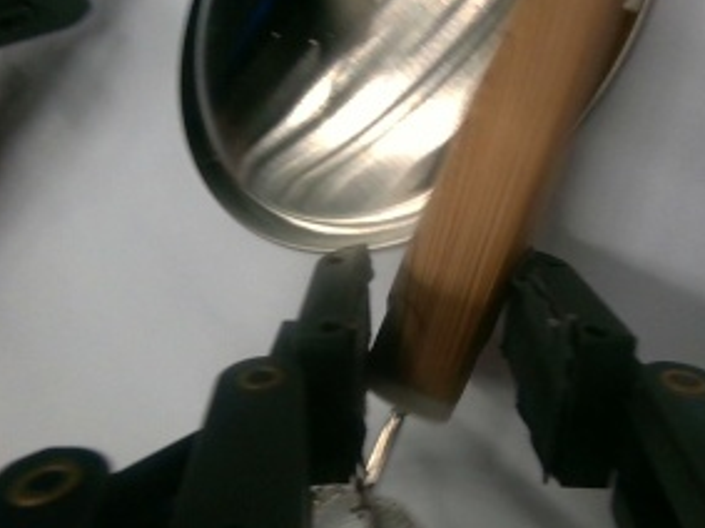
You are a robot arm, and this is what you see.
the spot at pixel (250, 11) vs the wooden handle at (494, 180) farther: The spot at pixel (250, 11).
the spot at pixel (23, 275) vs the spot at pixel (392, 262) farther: The spot at pixel (23, 275).
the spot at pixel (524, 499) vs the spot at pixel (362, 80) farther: The spot at pixel (362, 80).
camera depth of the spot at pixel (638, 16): 10.8 centimeters.
